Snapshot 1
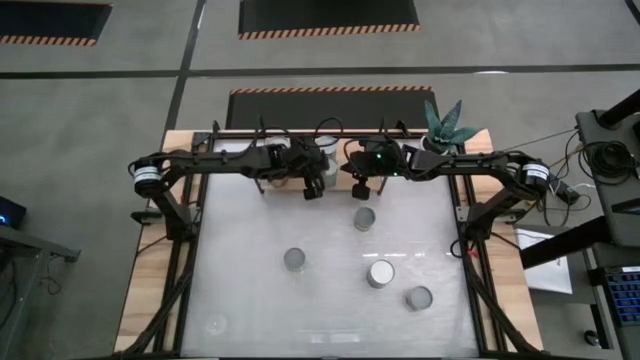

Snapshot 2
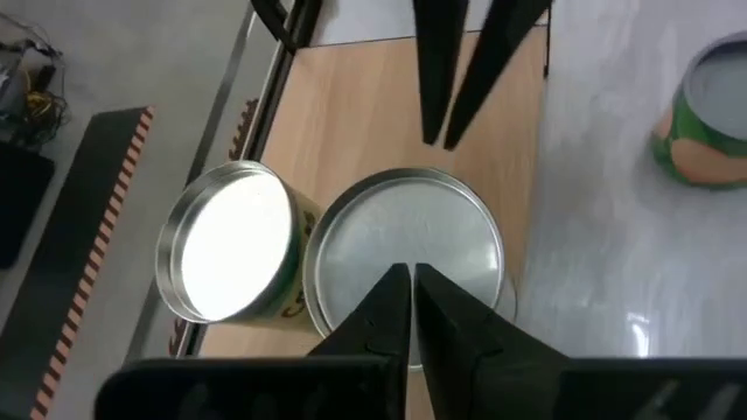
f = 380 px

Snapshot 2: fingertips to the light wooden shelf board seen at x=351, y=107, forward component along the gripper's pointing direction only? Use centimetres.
about 19.0 centimeters
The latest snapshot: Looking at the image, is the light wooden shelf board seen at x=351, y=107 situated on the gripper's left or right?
left
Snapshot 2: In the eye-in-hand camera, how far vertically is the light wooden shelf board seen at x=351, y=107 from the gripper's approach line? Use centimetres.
3.5 centimeters up
